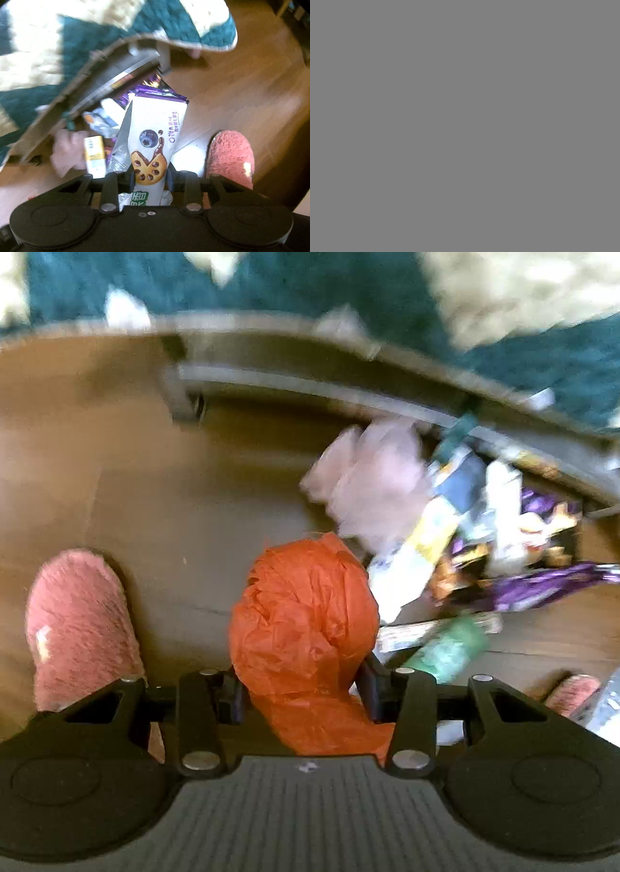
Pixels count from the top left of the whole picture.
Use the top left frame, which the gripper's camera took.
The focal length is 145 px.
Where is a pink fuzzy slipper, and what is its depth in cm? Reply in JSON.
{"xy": [230, 157], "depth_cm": 28.6}
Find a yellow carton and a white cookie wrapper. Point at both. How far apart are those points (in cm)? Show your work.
Yellow carton: at (95, 153), depth ~ 35.1 cm
White cookie wrapper: at (155, 139), depth ~ 11.9 cm
Offset in the image plane ~ 15.5 cm
Depth offset = 35.1 - 11.9 = 23.2 cm
Total distance = sqrt(offset in the image plane**2 + depth offset**2) = sqrt(15.5**2 + 23.2**2) = 27.9 cm
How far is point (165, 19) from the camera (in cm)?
18.6
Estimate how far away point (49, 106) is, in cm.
22.1
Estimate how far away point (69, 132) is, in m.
0.348
